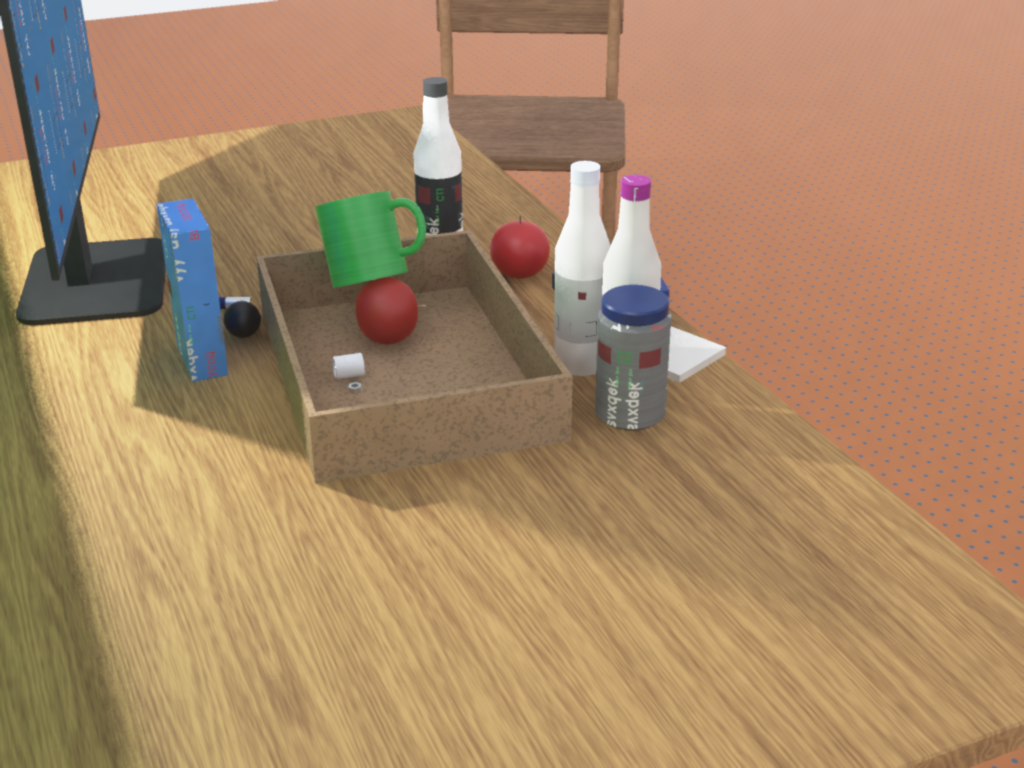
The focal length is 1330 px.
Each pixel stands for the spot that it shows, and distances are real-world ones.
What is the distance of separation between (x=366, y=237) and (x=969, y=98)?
3605mm

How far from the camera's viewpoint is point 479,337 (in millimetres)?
1530

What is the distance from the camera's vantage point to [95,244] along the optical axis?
1748mm

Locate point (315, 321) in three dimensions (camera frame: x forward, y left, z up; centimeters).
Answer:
(156.7, 23.2, 7.4)

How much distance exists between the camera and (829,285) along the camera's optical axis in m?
3.259

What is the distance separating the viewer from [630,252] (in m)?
1.351

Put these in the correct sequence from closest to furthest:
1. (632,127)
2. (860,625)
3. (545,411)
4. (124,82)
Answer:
1. (860,625)
2. (545,411)
3. (632,127)
4. (124,82)

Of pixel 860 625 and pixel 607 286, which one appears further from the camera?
pixel 607 286

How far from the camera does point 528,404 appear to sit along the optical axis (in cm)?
130.5

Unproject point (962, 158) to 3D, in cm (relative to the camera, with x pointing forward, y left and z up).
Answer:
(402.7, -136.6, 68.4)

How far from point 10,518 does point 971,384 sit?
2162mm

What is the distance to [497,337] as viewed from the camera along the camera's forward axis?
1.530 metres

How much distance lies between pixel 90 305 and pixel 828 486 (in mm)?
890

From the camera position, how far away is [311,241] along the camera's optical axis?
1778 mm

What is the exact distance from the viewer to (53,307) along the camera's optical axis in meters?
1.587

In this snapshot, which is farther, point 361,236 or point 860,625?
point 361,236

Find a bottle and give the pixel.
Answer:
(580, 273)

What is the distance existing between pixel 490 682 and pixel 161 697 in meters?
0.254

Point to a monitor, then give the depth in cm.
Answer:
(60, 174), 144.6 cm
